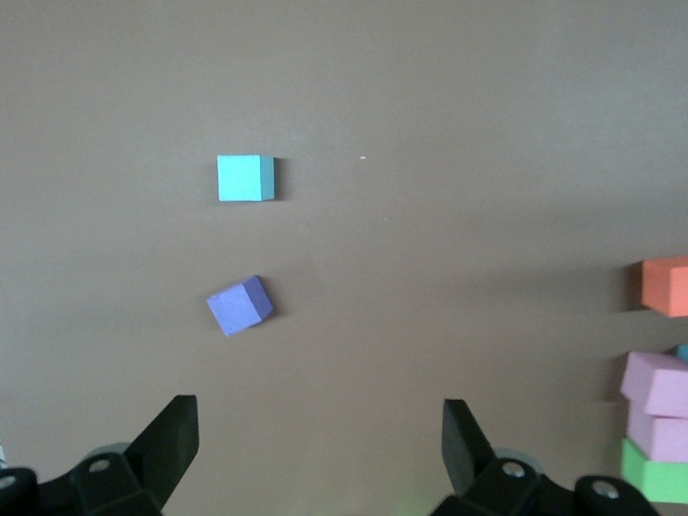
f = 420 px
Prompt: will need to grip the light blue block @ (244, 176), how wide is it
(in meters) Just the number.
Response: 0.074

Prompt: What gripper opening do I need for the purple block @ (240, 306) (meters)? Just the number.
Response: 0.077

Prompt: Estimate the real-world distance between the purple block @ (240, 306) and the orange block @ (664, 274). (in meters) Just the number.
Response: 0.553

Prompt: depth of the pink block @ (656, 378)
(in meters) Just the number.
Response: 0.528

